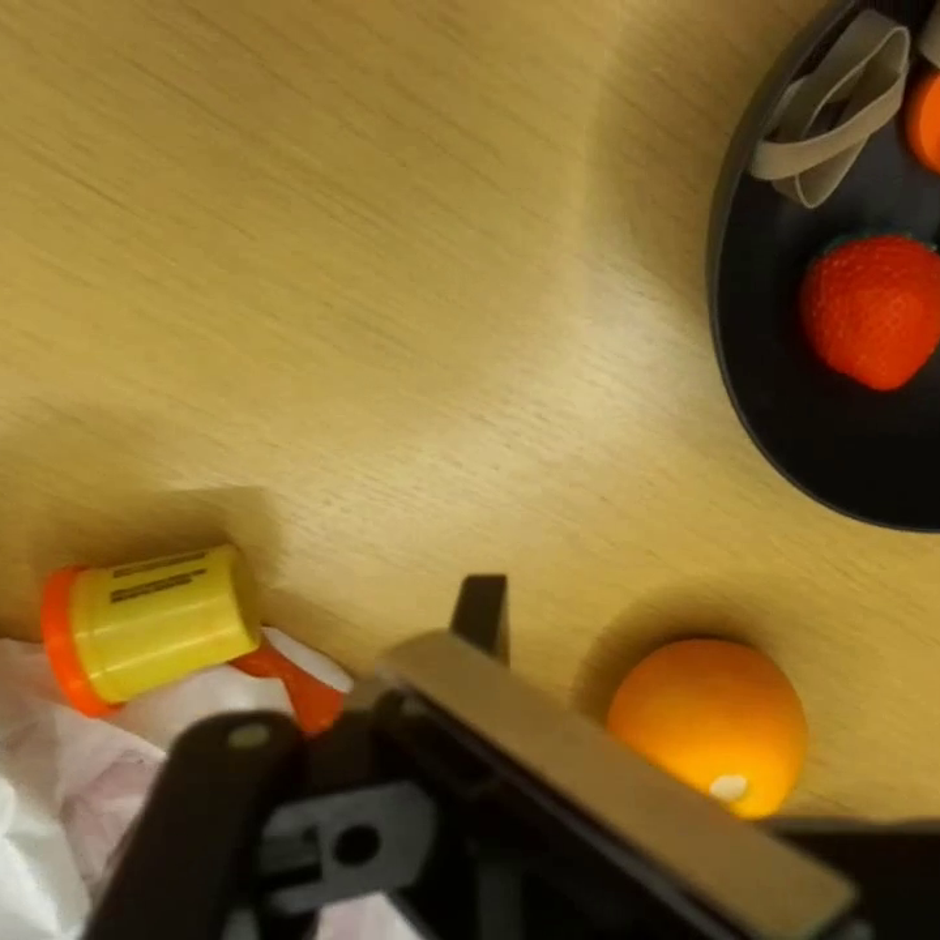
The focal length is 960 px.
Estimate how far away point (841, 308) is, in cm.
29.1
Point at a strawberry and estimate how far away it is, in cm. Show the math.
Position in the image: (876, 298)
Endpoints: (840, 371), (910, 239)
Apparent span = sqrt((910 - 840)^2 + (371 - 239)^2) = 149 px
Physical span ≈ 4.4 cm
Distance = focal length * physical span / apparent span = 960 * 4.4 / 149 = 28.3 cm
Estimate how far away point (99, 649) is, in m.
0.309
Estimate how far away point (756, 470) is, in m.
0.356
